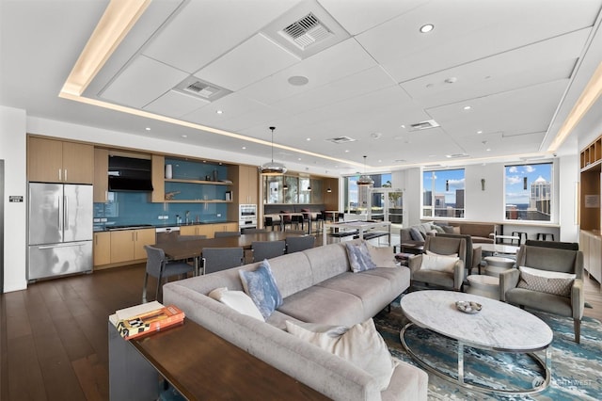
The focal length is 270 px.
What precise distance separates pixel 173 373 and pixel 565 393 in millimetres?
2798

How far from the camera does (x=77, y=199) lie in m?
5.10

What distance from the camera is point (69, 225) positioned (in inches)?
197

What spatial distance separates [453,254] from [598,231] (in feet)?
11.3

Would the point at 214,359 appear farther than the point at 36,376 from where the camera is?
No

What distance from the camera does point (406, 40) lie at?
2449 millimetres

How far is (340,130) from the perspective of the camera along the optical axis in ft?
18.6

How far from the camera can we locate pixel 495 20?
85.7 inches

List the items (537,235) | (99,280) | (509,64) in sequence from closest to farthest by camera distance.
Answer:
(509,64), (99,280), (537,235)

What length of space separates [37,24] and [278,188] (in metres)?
8.59

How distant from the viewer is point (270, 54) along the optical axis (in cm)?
265

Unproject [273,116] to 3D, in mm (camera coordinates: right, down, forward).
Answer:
(-480, -1458, 4676)

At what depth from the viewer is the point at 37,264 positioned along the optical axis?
4.66 meters

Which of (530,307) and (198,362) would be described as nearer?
(198,362)

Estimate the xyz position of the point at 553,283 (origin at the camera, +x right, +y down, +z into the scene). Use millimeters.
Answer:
(2906, 958, 3107)

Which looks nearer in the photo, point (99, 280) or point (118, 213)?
point (99, 280)

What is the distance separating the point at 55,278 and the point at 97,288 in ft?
4.23

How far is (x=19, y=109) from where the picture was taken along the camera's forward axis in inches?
167

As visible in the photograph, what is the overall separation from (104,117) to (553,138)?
30.6 feet

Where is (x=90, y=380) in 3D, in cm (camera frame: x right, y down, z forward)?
(-167, 143, 214)

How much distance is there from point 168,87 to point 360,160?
7356 millimetres

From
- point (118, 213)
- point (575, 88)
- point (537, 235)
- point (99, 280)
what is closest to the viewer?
point (575, 88)

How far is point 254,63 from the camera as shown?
9.34 ft
